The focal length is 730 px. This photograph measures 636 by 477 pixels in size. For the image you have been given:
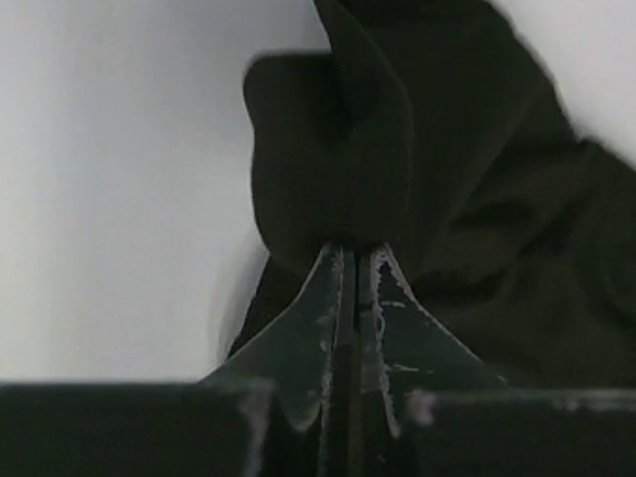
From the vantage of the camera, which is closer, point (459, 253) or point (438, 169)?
point (438, 169)

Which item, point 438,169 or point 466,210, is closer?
point 438,169

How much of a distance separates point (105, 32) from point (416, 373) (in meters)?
0.206

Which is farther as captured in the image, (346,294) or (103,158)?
(103,158)

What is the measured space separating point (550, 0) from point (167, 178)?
0.152 metres

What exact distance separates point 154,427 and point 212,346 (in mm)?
254

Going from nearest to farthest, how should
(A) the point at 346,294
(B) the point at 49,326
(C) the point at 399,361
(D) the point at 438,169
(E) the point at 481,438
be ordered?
(E) the point at 481,438
(C) the point at 399,361
(A) the point at 346,294
(D) the point at 438,169
(B) the point at 49,326

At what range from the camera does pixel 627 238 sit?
270mm

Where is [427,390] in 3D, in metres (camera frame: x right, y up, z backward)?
(0.012, -0.016, -0.080)

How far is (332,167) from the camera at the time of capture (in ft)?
0.560

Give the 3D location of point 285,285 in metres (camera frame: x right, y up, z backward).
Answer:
(-0.011, -0.016, -0.269)

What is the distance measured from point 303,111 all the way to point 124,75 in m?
0.096

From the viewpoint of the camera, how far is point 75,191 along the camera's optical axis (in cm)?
26.7

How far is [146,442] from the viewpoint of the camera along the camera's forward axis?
0.035 m

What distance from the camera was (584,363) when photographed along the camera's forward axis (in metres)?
0.287

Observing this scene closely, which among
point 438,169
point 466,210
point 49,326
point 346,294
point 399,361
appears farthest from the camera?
point 49,326

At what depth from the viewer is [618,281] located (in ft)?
0.906

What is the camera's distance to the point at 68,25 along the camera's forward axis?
0.820ft

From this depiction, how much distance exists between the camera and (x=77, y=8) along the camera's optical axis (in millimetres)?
248

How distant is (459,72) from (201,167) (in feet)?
0.321

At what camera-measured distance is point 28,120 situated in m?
0.259

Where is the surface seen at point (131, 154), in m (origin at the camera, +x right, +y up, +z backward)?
(-0.066, 0.030, -0.263)

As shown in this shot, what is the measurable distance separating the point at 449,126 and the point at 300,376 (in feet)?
0.516
